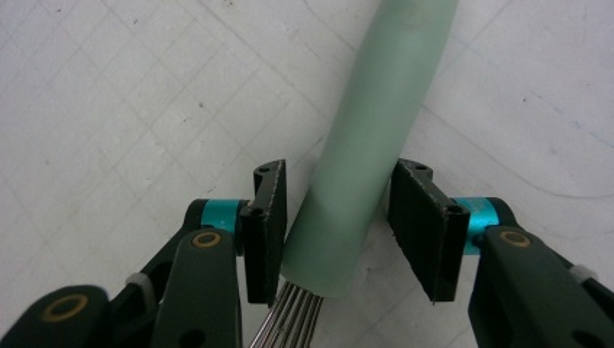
the point at (280, 177)/the point at (54, 115) farther from lens = point at (54, 115)
the point at (278, 248) observed depth (millimeters) = 81
farther from viewpoint the point at (562, 232) vs the point at (427, 199) = point at (562, 232)
the point at (278, 248) → the point at (535, 231) length (millimeters) = 81
the point at (320, 260) to the point at (280, 177) dist (millimeters) = 25
measured distance the point at (54, 115) to the point at (427, 199) (millimeters) = 171
distance camera to the point at (535, 231) (millimeters) = 98
depth at the point at (320, 260) (millimeters) = 85
